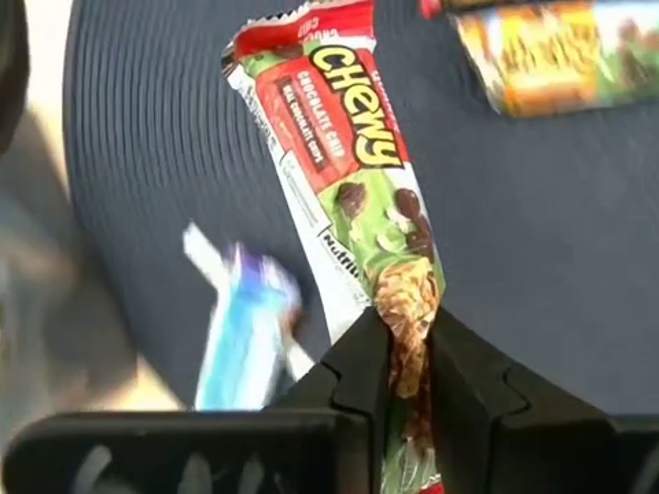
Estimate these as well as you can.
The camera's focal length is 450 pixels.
which one closer to camera, the blue-and-white bar located at 238,330 or the Chewy chocolate chip granola bar located at 357,177?
Chewy chocolate chip granola bar
Which is nearer to us in this shot, pixel 619,67 or pixel 422,183?
pixel 619,67
i need the depth for pixel 65,40
Measure in mm. Leave out the unit.
241
camera to pixel 55,349 distance pls
Measure in mm. Leave out the unit.
223
